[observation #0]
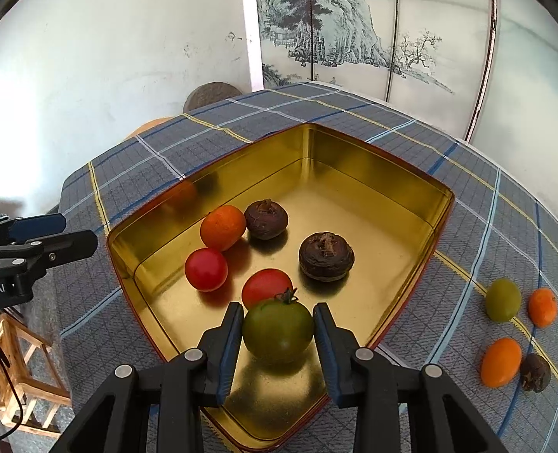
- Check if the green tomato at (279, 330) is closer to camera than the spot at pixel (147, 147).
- Yes.
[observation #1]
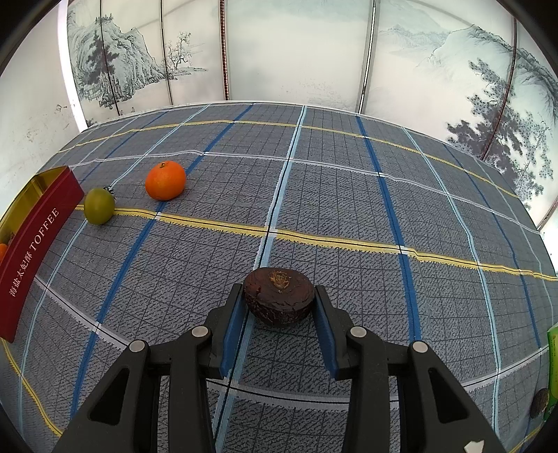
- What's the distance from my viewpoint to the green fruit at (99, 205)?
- ~148 mm.
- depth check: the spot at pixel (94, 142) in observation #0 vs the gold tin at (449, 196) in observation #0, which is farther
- The spot at pixel (94, 142) in observation #0.
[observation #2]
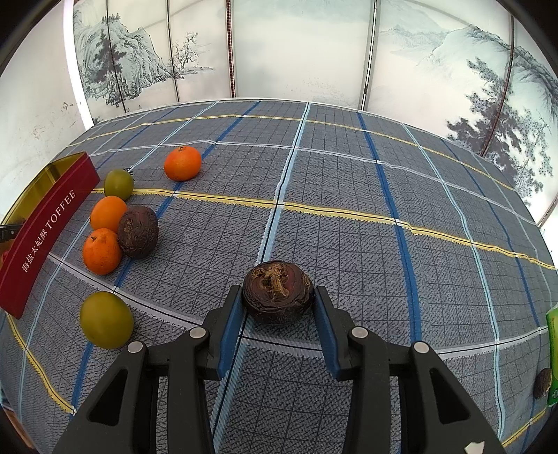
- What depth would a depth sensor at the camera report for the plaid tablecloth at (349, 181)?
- ~202 mm.
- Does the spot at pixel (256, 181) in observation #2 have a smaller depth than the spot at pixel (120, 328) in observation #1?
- No.
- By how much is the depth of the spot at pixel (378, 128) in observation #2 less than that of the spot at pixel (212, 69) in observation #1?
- 308 mm.
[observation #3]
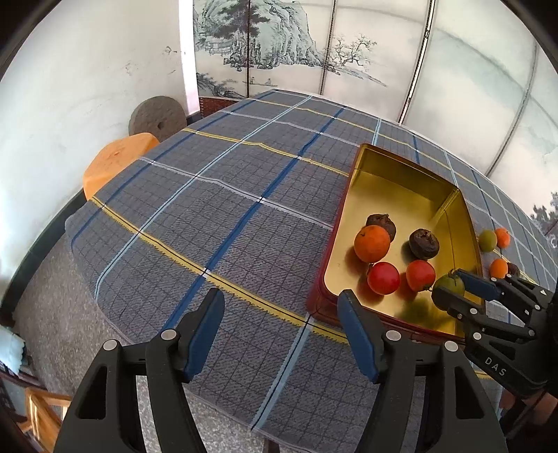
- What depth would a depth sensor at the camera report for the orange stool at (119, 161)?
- ~567 mm.
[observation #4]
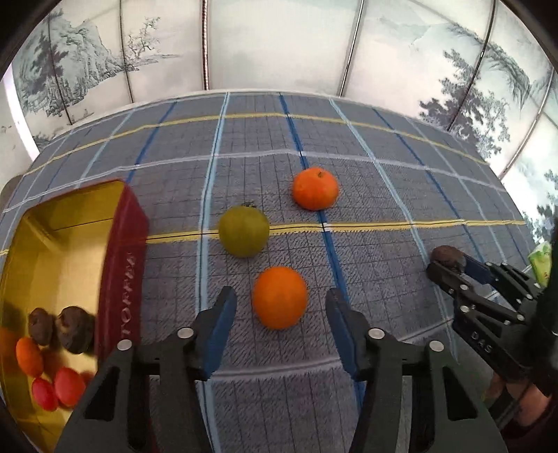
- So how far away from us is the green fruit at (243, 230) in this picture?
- ~142 mm.
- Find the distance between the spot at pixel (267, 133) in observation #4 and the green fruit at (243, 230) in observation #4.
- ~178 mm.
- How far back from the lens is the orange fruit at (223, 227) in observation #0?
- ~166 mm.
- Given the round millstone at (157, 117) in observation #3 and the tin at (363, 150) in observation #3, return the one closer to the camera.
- The tin.
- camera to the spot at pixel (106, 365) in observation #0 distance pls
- ~121 mm.
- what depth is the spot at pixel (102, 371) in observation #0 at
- ~117 mm.
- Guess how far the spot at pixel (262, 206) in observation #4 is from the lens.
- ~191 mm.
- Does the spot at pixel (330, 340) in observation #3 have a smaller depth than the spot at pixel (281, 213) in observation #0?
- Yes.
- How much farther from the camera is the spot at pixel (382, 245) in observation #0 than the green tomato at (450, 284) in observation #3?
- 51 mm.
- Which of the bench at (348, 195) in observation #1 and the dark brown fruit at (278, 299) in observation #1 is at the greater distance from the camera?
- The bench.
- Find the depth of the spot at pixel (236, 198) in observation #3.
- ~249 mm.
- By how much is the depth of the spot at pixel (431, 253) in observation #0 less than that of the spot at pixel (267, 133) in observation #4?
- 137 mm.
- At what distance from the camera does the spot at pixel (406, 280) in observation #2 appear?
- ~131 mm.
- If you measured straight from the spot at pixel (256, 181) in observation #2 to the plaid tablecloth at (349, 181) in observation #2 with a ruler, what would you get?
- ~92 mm.
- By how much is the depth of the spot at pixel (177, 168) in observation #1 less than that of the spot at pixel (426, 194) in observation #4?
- 61 mm.
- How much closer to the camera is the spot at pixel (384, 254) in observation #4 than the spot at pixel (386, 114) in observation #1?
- 397 mm.
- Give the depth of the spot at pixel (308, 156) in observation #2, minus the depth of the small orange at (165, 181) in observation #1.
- 68 mm.
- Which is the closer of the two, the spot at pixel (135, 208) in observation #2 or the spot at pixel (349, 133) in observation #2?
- The spot at pixel (135, 208) in observation #2.
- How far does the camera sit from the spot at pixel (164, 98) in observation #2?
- ~925 mm.
